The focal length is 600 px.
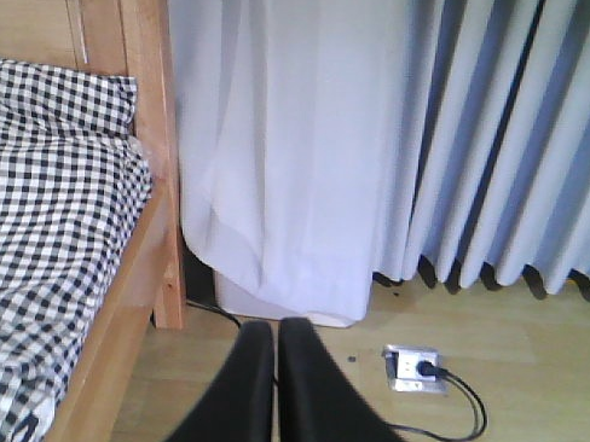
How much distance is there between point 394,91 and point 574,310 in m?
0.791

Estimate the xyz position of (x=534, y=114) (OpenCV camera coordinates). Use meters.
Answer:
(0.488, -0.218, 1.238)

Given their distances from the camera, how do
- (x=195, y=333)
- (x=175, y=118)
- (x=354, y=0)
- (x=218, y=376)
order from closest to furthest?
(x=218, y=376) → (x=354, y=0) → (x=175, y=118) → (x=195, y=333)

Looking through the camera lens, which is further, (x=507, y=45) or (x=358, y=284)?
(x=358, y=284)

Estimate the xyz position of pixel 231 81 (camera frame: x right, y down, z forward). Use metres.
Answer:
(-0.119, -0.263, 1.116)

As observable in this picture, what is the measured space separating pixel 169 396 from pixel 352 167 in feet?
1.942

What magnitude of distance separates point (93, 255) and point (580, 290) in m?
1.291

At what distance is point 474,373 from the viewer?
1.326 m

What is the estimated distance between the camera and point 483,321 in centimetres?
146.1

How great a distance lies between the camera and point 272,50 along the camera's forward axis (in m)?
1.024

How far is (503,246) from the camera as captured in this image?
1475mm

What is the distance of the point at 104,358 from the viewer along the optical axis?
79.6 centimetres

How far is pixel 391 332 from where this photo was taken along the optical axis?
141.0 centimetres

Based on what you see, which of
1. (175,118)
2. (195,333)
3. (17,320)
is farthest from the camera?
(195,333)

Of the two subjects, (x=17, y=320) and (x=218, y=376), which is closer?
(x=218, y=376)

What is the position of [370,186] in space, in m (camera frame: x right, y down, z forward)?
(0.150, -0.068, 1.189)

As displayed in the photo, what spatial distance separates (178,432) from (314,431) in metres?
0.018

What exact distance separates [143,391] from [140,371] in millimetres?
56

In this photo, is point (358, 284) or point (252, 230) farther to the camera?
point (358, 284)

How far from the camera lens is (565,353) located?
1.396 meters

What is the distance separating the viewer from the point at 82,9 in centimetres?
95.2

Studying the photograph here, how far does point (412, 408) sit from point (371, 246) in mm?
339

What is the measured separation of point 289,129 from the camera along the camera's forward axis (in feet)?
3.646
